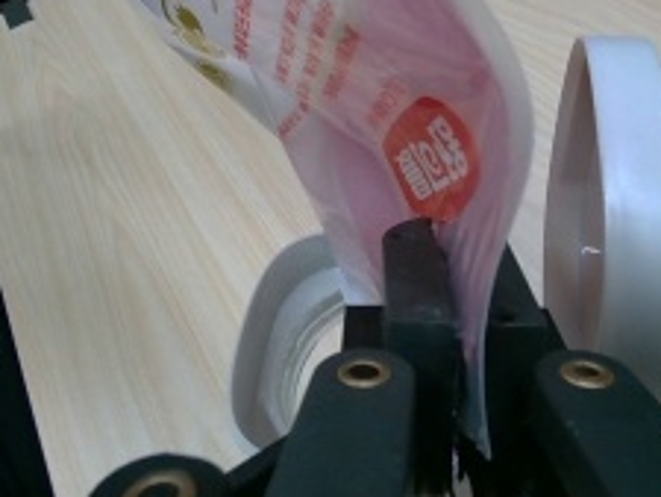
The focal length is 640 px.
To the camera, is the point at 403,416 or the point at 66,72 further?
the point at 66,72

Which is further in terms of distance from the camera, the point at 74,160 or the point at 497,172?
the point at 74,160

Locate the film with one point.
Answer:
(351, 57)

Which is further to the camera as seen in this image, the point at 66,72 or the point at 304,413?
the point at 66,72

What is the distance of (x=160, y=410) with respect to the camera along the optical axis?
293 mm

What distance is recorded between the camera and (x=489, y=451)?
0.259ft

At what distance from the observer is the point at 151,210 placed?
370 mm

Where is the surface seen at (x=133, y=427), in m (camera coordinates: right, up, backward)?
(-0.086, -0.079, -0.290)

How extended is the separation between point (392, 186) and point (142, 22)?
43.0 centimetres

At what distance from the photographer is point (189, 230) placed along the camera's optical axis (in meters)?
0.354

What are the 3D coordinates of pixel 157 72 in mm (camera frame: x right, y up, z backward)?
(-119, 123, -451)

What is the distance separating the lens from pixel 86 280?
1.145 ft

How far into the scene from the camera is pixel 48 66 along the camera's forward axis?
488 millimetres

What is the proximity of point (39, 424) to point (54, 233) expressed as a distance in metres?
0.118

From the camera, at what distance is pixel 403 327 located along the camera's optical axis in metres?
0.081

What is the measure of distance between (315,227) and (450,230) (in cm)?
23.5

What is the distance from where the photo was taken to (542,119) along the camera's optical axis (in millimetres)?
345

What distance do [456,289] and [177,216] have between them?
0.959ft
